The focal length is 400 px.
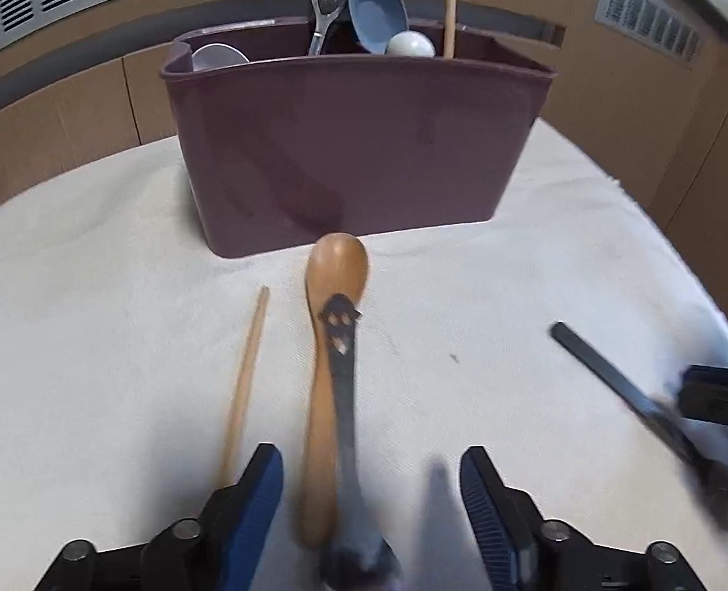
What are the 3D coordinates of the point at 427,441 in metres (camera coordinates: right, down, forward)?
(0.025, 0.056, 0.145)

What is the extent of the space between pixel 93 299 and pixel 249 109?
129mm

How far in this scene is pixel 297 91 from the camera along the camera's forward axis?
14.2cm

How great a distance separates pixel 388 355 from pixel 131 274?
0.145 m

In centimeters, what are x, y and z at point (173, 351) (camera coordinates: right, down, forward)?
(-8.6, 2.3, 16.3)

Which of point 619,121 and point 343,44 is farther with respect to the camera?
point 619,121

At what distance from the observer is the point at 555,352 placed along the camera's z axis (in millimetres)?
177

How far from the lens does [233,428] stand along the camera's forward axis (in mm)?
142

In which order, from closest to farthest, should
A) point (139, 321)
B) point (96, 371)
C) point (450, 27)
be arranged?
1. point (96, 371)
2. point (139, 321)
3. point (450, 27)

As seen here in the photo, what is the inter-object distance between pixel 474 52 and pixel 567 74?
273mm

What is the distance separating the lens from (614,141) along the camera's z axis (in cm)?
49.4

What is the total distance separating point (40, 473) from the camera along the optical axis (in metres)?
0.116

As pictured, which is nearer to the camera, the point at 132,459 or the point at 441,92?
the point at 132,459

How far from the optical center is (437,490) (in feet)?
0.431

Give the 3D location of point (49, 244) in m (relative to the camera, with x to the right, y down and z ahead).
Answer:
(-0.214, -0.043, 0.207)

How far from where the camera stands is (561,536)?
0.216 feet

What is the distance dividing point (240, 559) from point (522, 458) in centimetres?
11.7

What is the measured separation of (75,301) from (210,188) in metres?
0.102

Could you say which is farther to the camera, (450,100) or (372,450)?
(450,100)

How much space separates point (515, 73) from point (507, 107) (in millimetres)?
20

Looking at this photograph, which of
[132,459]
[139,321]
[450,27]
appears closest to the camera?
[132,459]

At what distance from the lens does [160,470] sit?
5.00 inches

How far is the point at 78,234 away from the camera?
0.698 feet
